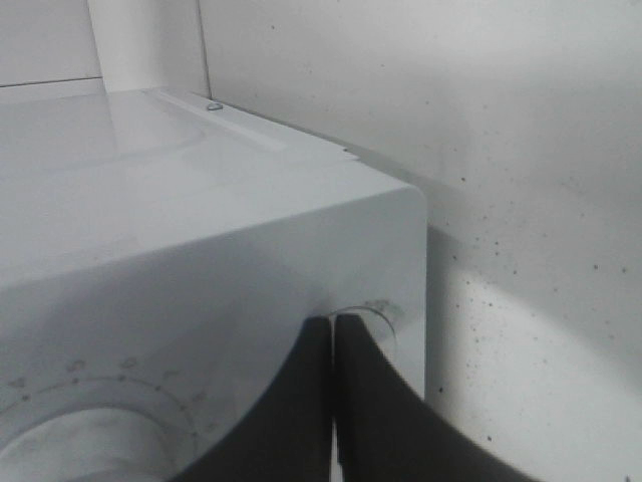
Prompt: Could you figure out which of the spot at pixel (45, 299) and the spot at pixel (282, 105) is farther away?
Response: The spot at pixel (282, 105).

Prompt: Could you figure out which of the spot at pixel (423, 135) and the spot at pixel (45, 241) is farther away?
Response: The spot at pixel (423, 135).

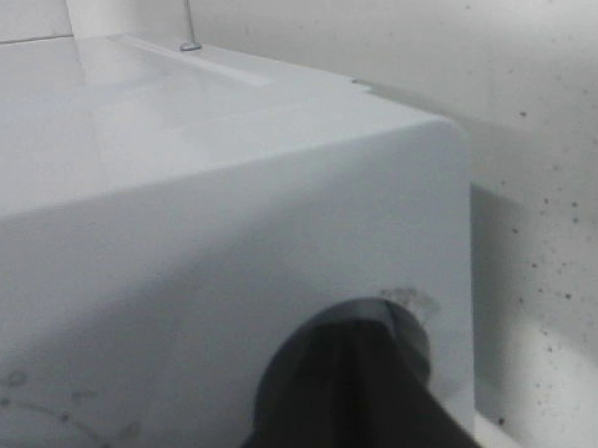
Prompt: Could you figure out which of the spot at pixel (65, 366) and the spot at pixel (373, 60) is farther away?
Response: The spot at pixel (373, 60).

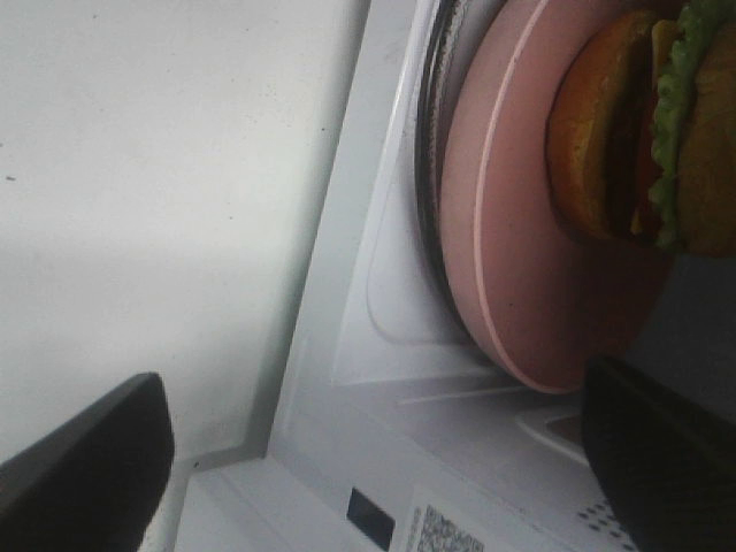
Prompt: Could you figure out which of the spot at pixel (468, 185) and the spot at pixel (441, 255) is farther away?
Response: The spot at pixel (441, 255).

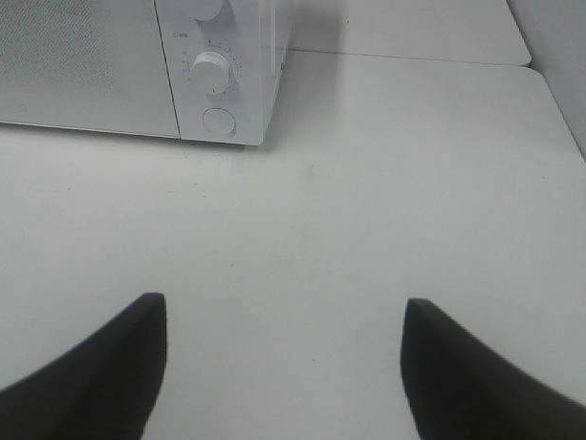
Prompt: Could you figure out which of the spot at pixel (89, 358) and the spot at pixel (320, 365) is farther away?
Response: The spot at pixel (320, 365).

